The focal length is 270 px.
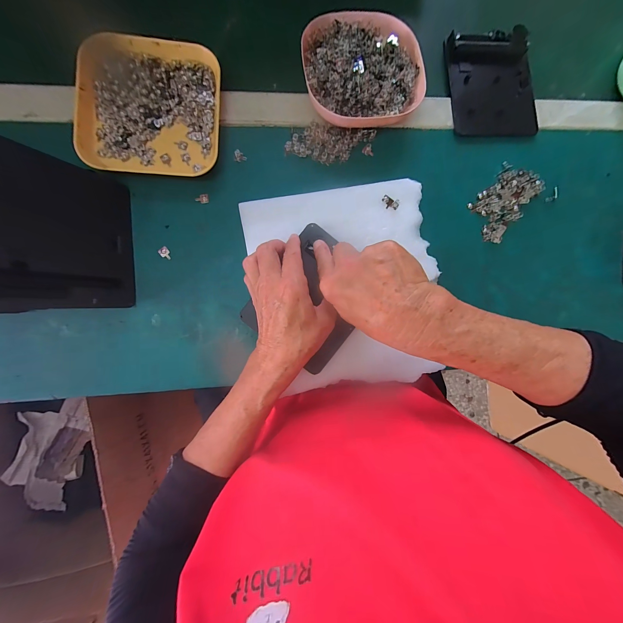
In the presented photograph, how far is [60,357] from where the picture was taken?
295 mm

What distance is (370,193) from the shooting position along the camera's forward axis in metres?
0.315

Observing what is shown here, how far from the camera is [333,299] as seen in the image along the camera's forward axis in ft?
0.755

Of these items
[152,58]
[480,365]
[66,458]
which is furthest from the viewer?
[66,458]

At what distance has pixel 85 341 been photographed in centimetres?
29.8

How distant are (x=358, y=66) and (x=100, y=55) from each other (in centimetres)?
27.7

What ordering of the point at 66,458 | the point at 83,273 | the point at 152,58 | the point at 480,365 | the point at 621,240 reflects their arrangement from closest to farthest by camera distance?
the point at 480,365, the point at 83,273, the point at 152,58, the point at 621,240, the point at 66,458

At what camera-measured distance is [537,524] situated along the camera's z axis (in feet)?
0.550

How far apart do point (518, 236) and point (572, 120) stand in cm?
16.8

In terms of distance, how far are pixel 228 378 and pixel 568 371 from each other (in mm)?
304

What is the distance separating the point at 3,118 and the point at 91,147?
0.299 ft

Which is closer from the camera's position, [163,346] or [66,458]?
[163,346]

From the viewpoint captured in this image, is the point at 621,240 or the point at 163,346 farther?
the point at 621,240

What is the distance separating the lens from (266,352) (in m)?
0.250

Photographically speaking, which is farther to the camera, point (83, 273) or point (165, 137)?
point (165, 137)

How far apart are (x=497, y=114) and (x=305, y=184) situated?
263 millimetres

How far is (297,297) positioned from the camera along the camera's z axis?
23.8 cm

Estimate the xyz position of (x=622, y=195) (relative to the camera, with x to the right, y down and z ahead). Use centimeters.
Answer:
(40.7, -15.1, 35.2)

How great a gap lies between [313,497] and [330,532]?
0.024 m

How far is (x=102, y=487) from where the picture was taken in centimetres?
39.8

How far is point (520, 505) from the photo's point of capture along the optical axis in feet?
0.583

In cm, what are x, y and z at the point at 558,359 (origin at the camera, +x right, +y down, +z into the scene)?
(18.0, 3.5, 19.6)

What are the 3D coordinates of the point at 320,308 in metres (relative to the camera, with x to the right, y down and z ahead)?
(0.009, -0.003, 0.262)
